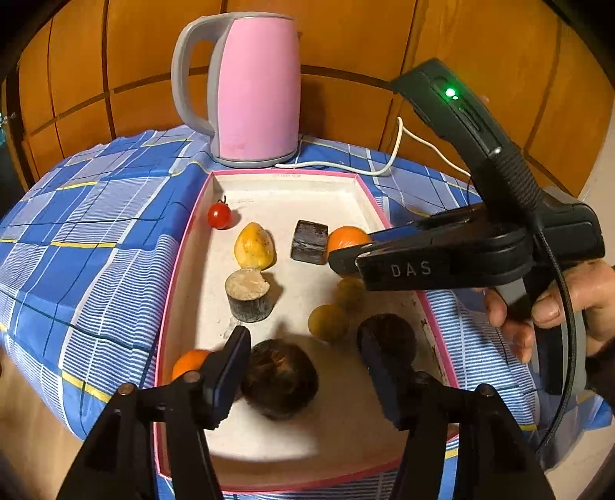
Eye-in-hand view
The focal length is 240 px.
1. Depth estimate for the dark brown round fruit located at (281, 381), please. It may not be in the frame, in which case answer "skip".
11.1 cm.
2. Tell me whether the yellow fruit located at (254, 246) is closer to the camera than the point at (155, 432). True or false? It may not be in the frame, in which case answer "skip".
False.
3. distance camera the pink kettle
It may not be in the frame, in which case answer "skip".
23.4 cm.
